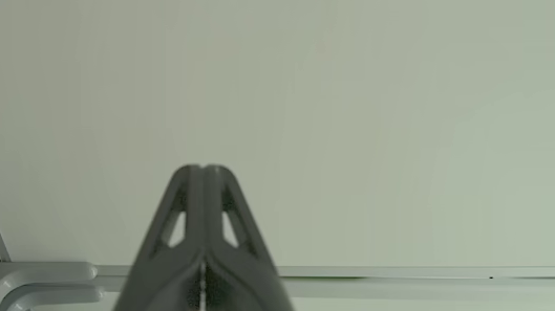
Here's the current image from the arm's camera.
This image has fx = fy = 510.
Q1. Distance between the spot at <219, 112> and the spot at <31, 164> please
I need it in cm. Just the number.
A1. 31.9

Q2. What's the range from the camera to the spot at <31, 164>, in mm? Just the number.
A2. 779

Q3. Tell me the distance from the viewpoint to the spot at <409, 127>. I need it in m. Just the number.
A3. 0.782

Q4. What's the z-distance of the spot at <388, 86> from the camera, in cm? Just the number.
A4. 74.9

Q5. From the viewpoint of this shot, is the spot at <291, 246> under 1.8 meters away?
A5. yes

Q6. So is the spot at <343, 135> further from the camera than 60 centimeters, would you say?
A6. yes

